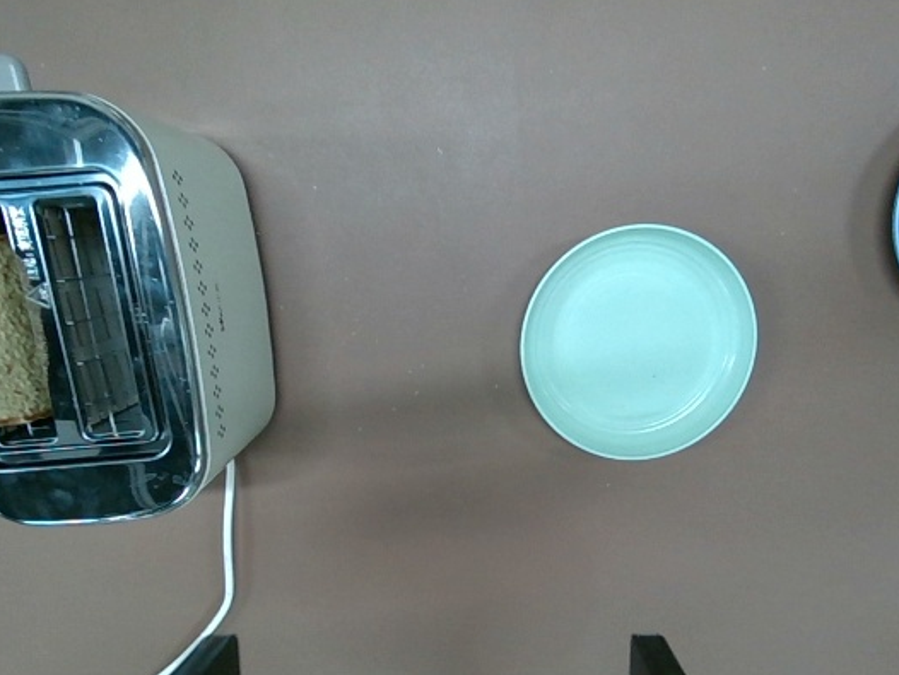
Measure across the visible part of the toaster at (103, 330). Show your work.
True size ≈ 24.3 cm
Endpoints: (78, 95), (124, 518)
Size in the image = sqrt((124 - 78)^2 + (518 - 95)^2) = 425 px
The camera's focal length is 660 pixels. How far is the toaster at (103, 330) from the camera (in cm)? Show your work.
Depth = focal length * true size / size in the image = 660 * 24.3 / 425 = 37.7 cm
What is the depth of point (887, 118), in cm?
53.8
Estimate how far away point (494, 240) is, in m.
0.550
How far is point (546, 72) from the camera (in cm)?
52.1
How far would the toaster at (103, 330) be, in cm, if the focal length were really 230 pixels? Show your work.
Depth = focal length * true size / size in the image = 230 * 24.3 / 425 = 13.2 cm
